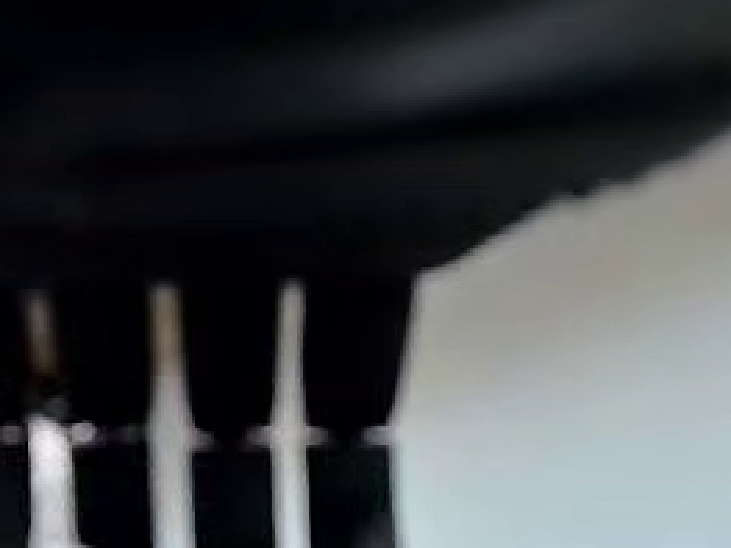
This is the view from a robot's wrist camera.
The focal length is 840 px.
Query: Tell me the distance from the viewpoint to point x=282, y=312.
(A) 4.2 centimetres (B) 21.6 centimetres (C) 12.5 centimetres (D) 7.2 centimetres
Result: (C) 12.5 centimetres
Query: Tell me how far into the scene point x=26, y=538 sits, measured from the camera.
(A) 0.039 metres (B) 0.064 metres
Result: (B) 0.064 metres
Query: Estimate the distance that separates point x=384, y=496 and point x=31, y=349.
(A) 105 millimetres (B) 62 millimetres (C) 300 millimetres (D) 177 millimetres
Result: (B) 62 millimetres
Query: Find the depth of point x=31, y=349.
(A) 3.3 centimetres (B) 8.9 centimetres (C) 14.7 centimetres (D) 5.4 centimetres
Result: (B) 8.9 centimetres
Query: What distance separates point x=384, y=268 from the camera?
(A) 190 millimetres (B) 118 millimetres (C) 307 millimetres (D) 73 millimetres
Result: (D) 73 millimetres
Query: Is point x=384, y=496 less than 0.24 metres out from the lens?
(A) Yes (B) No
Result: (A) Yes
